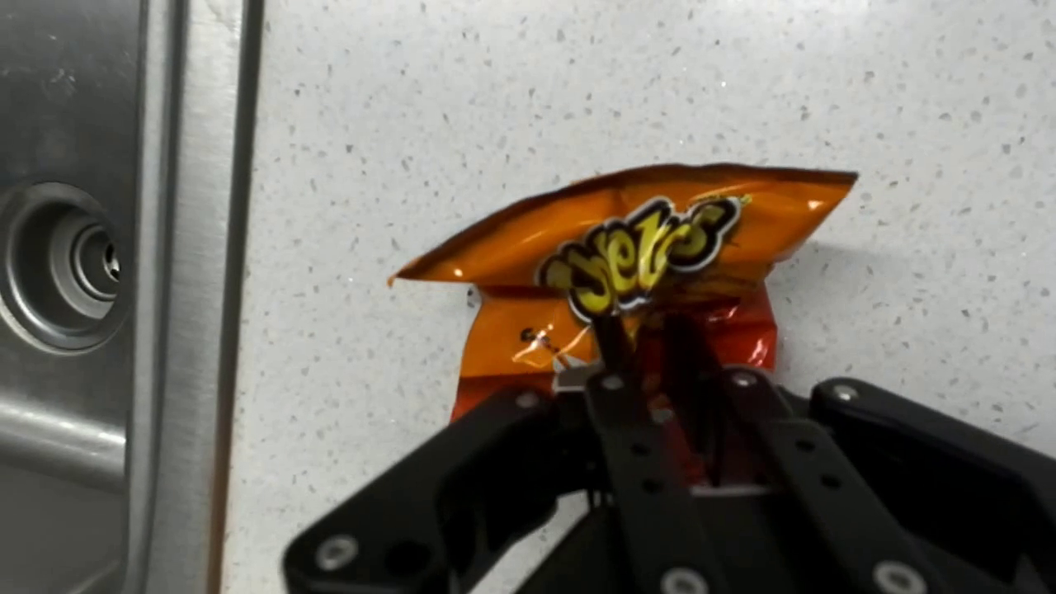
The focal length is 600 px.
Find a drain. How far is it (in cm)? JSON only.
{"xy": [60, 285], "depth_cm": 43.3}
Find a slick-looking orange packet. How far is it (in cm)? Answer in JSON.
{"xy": [657, 238], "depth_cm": 14.0}
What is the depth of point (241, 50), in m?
0.213
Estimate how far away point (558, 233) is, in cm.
14.3
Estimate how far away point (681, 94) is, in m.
0.192
